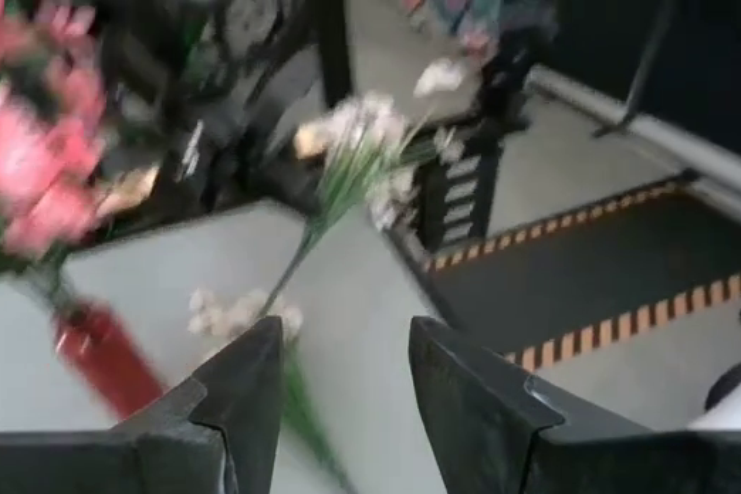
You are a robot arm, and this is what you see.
> Scanning the photo from top to bottom, which of the pink flower near (61, 219) or the red vase would you reach last?
the red vase
> If this scene were split into depth-ordered layers for compositing, would the layer for the pink flower near (61, 219) sit above the layer for the red vase?
yes
> If I poke the red vase on its left side, will it slide toward the centre of the photo?
yes
> To tow the red vase further from the centre of the photo, which side of it should the rope be tied to, right or left?
left
